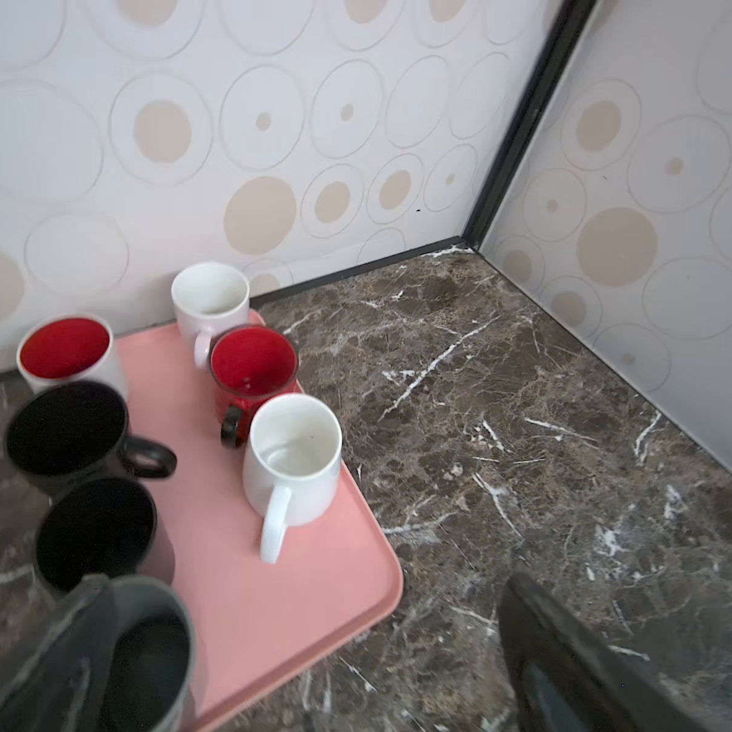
Coming at the red mug at column 251, row 357 from the side nearest the gripper: is that from the left or right in the image? Answer: Right
Relative to the red mug at column 251, row 357, is steering to the right a move away from or toward it? Answer: Away from
